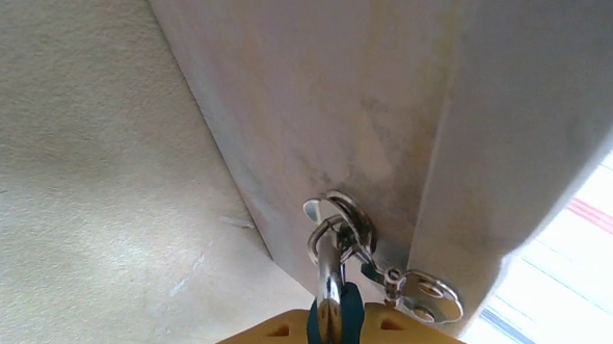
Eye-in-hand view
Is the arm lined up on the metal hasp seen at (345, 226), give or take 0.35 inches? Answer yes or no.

No.

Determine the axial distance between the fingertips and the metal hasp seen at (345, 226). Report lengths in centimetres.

Close to 1.2 centimetres.

